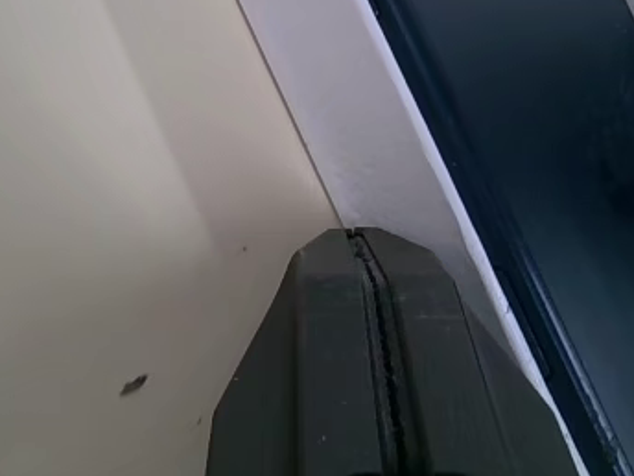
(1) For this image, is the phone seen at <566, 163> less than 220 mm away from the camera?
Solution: yep
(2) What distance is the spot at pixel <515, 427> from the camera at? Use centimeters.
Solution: 6.4 cm
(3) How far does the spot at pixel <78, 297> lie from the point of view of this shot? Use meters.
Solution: 0.083 m
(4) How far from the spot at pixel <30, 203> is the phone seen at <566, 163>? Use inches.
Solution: 3.0 in
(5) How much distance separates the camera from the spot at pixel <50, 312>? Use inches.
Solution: 3.2 in
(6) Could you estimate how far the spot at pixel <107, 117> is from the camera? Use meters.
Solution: 0.092 m
